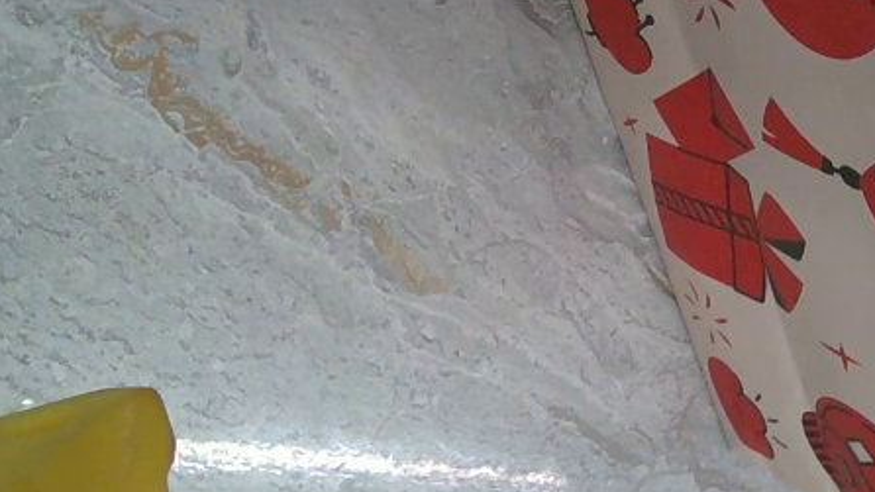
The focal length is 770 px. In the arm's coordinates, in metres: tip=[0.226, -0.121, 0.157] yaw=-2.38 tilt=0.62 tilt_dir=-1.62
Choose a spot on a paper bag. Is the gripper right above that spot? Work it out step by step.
Paper bag: at (872, 24)
Where the gripper would land: (317, 245)
Error right in the image ≈ 0.084 m
Error up in the image ≈ 0.054 m
Image right, in the arm's axes = (cos(yaw), sin(yaw)) = (cos(-2.38), sin(-2.38)) = (-0.724, -0.690)
Image up, in the arm's axes = (-sin(yaw), cos(yaw)) = (0.690, -0.724)
Move = error right · image right + error up · image up = 0.084 · (-0.724, -0.690) + 0.054 · (0.690, -0.724) = (-0.024, -0.097) m
New position = tip + move = (0.226, -0.121) + (-0.024, -0.097) = (0.202, -0.218) m
Length of the move = √((-0.024)² + (-0.097)²) = 0.100 m
Lined up (within 0.02 m)? 0.100 ≥ 0.02, so no
